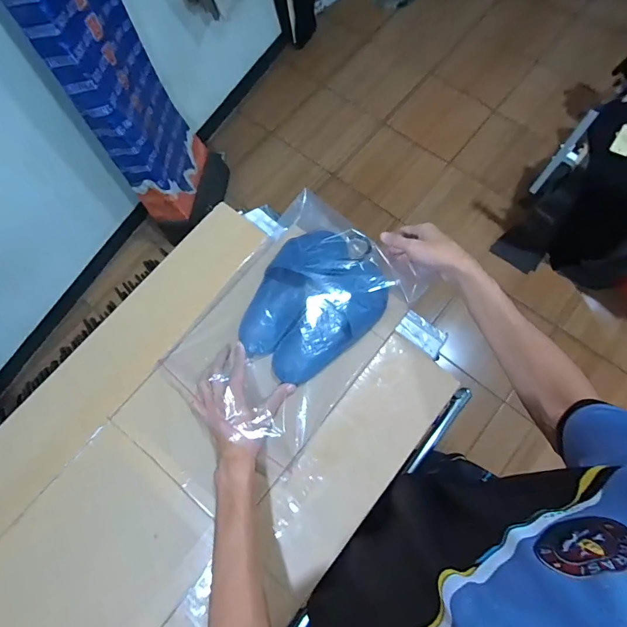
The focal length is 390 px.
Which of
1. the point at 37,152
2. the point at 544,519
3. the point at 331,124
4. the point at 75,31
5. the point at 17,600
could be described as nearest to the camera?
the point at 544,519

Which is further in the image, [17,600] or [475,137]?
[475,137]

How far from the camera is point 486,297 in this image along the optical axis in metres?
0.523

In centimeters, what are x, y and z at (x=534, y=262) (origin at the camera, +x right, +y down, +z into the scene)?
(94.5, -21.9, 166.1)

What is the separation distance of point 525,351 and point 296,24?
6.986 ft

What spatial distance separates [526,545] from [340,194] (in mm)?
1722

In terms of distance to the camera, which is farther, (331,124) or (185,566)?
(331,124)

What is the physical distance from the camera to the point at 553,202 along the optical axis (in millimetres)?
1438

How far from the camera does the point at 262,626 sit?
17.46 inches

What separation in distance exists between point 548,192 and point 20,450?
169.3cm

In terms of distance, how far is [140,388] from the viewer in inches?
23.78

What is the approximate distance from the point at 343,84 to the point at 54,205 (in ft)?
4.930

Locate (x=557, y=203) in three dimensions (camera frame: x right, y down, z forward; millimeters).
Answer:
(896, -403, 1427)

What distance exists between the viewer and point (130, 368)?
0.608 m

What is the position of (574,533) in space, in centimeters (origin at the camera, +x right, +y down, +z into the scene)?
(17.3, 14.6, 25.7)

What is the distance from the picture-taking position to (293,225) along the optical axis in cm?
67.8

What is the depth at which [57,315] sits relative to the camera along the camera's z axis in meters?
1.673

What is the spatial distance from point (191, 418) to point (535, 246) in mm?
1583

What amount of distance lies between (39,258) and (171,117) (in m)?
0.780

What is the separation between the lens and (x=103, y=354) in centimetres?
60.7

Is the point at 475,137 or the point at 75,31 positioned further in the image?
the point at 475,137

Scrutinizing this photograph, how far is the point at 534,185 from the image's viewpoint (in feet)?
4.801

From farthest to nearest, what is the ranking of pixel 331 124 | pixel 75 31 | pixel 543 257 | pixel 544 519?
pixel 331 124, pixel 543 257, pixel 75 31, pixel 544 519
